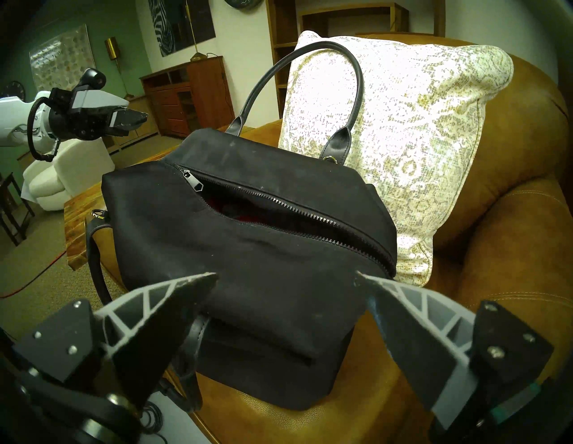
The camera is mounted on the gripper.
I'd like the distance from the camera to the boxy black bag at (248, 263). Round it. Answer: 7 inches
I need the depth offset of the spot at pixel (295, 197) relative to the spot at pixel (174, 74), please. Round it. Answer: -92 inches
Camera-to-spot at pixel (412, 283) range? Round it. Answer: 14 inches
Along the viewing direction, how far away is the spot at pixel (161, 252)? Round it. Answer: 7 inches
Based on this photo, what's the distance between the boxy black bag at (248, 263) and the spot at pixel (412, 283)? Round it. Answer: 13 inches
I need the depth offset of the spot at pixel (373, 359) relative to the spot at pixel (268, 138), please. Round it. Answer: -15 inches
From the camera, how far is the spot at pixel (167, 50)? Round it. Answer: 109 inches
